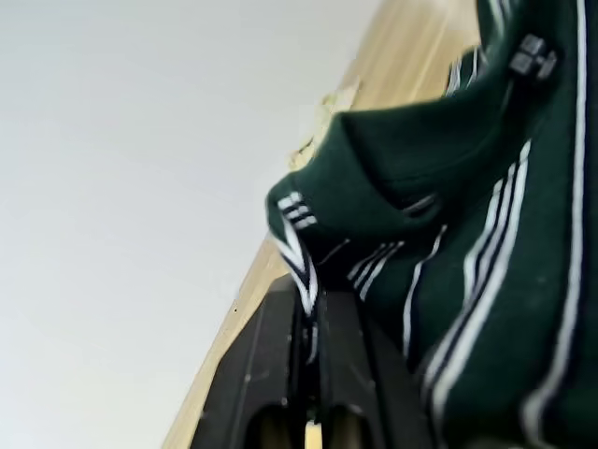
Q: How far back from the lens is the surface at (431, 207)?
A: About 8.7 cm
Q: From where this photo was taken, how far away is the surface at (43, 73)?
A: About 42.9 cm
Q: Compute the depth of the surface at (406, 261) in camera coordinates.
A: About 8.5 cm
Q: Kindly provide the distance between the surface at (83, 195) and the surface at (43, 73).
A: About 19.2 cm
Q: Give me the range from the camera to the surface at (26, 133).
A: About 42.7 cm
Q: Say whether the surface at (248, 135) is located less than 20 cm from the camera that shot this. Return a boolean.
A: False
